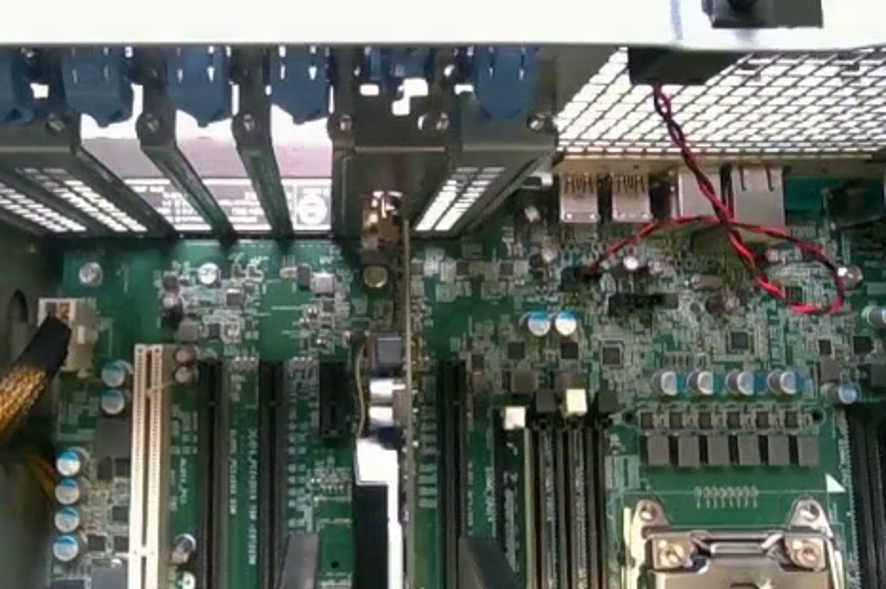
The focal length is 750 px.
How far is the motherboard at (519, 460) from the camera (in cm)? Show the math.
Real span ≈ 27.9 cm
Endpoints: (58, 496), (866, 434)
Span in pixels = √((866 − 58)² + (496 − 434)²) = 810 px
Distance = focal length × real span ÷ span in pixels = 750 × 27.9 ÷ 810 = 25.8 cm
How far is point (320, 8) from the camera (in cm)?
11.9
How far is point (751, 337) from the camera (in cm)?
26.4
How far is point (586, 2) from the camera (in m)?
0.12
